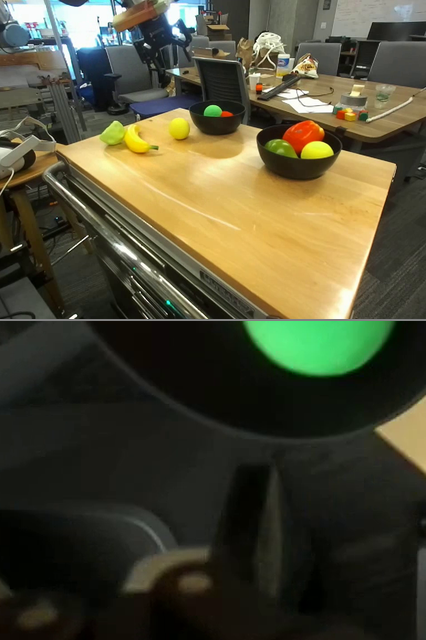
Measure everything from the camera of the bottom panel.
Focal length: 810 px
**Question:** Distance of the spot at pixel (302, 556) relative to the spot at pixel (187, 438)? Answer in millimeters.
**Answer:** Roughly 355 mm in a straight line.

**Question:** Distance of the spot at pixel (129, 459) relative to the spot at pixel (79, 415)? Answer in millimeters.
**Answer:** Roughly 255 mm in a straight line.

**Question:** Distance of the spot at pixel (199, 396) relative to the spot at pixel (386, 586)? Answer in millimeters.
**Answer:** Roughly 1272 mm in a straight line.

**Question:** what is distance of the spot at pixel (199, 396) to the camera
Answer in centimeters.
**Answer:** Approximately 32.1 cm.

